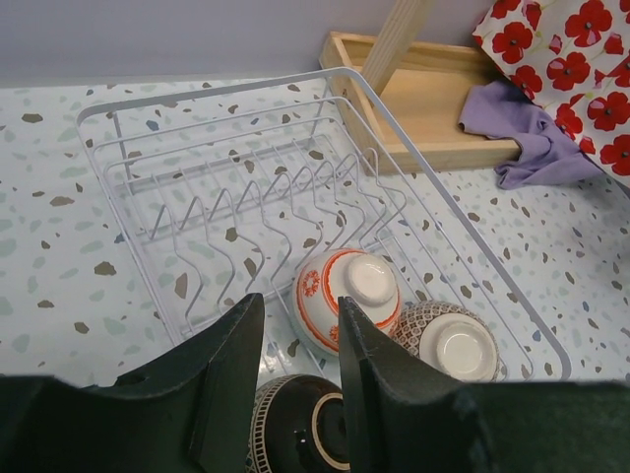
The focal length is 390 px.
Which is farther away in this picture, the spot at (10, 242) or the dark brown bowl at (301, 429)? spot at (10, 242)
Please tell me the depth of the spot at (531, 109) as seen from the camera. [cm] 68.3
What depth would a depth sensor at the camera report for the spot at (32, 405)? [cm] 3.2
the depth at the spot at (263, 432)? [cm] 27.9
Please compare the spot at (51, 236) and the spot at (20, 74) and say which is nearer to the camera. spot at (51, 236)
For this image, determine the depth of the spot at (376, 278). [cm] 35.0
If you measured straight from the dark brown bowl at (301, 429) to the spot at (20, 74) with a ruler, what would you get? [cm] 50.3
